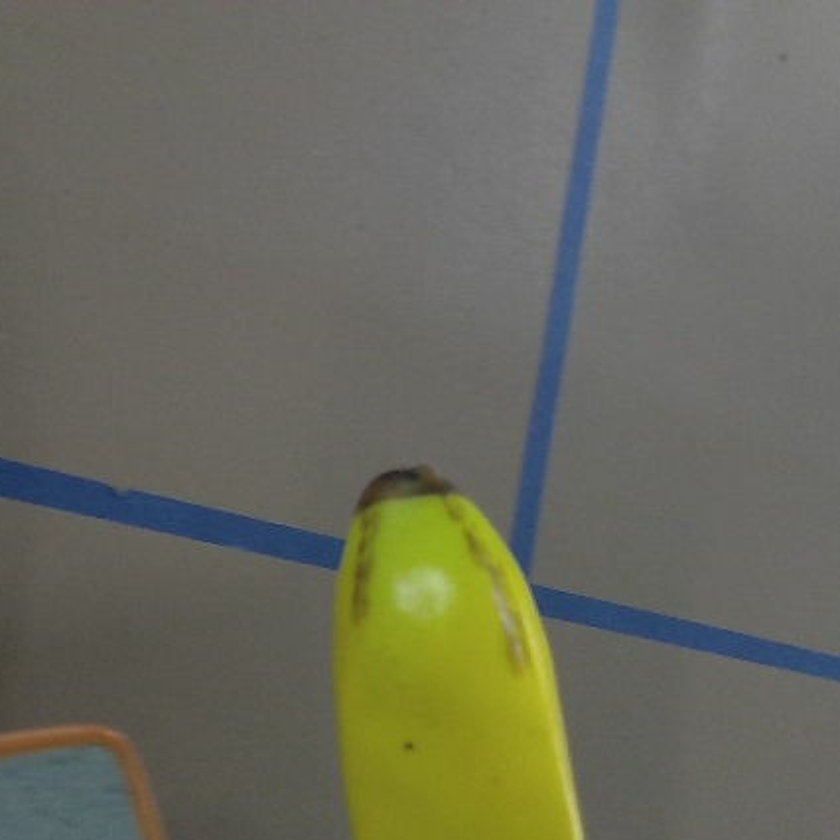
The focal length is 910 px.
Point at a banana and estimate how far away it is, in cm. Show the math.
Location: (466, 829)
Opposite edges: (339, 730), (559, 698)
Apparent span = sqrt((559 - 339)^2 + (730 - 698)^2) = 222 px
Actual span ≈ 3.4 cm
Depth = focal length * actual span / apparent span = 910 * 3.4 / 222 = 13.9 cm
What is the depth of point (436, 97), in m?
0.309
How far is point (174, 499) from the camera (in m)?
0.263
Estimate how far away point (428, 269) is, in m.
0.304
